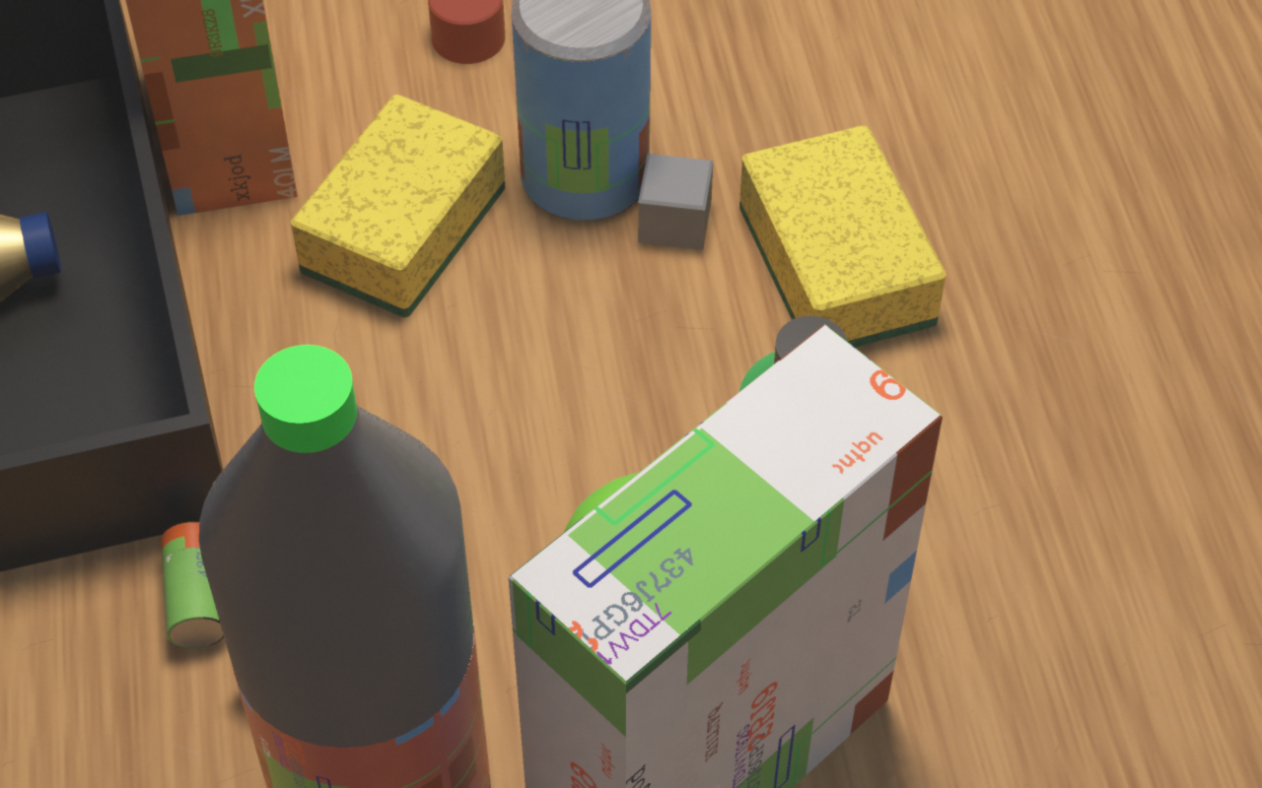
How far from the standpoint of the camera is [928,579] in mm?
1018

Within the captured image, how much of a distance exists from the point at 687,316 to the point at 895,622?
0.242m

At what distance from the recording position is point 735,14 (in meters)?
1.232

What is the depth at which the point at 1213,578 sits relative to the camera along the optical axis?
3.343ft

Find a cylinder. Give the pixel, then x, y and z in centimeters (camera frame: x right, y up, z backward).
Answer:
(466,29), at (-8.6, 19.2, -118.7)

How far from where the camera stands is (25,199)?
114.8 cm

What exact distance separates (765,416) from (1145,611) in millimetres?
283

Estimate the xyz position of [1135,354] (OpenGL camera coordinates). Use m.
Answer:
(0.244, 0.019, -1.094)

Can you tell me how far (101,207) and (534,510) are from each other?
28.8cm

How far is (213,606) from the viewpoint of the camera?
98.4 centimetres

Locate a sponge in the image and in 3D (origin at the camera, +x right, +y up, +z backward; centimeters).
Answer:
[399,205], at (-11.2, 9.2, -109.8)

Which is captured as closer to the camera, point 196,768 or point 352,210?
point 196,768

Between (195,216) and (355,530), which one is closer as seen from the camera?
(355,530)

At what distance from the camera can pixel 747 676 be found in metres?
0.829

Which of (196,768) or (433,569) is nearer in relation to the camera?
(433,569)

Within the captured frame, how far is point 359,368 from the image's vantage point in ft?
3.571

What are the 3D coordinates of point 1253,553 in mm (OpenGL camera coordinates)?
(283, -72, -1027)

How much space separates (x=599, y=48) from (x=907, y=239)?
17.4cm

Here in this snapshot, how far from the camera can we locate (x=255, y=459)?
718 mm
